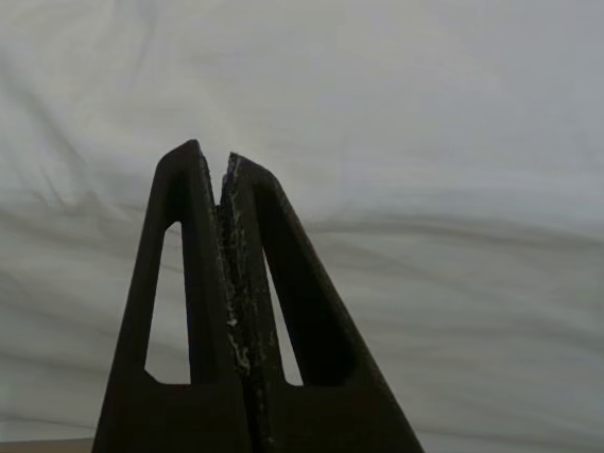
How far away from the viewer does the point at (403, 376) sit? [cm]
Around 38.7 cm

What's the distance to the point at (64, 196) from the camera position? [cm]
Around 28.9 cm

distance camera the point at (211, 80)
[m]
Around 0.309 m

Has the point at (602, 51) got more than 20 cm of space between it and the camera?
Yes

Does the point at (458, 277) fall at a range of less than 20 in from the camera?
Yes

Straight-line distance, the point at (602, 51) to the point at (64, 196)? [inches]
Around 10.5 in

